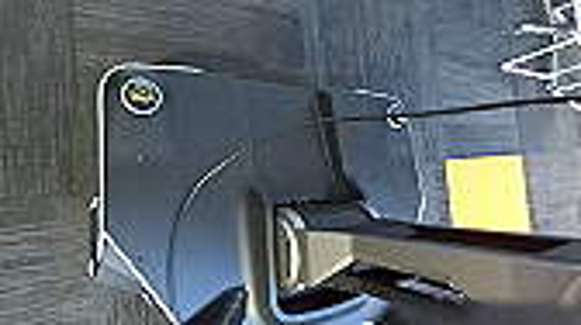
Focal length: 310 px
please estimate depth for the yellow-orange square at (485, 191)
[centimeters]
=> 132.0 cm, roughly.
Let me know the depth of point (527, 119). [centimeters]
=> Roughly 155.8 cm.
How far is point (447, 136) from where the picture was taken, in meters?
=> The camera is 1.241 m from point (447, 136).
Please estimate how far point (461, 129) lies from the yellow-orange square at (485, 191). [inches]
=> roughly 11.5 in
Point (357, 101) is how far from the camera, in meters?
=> Around 0.683 m.
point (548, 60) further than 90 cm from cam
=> Yes
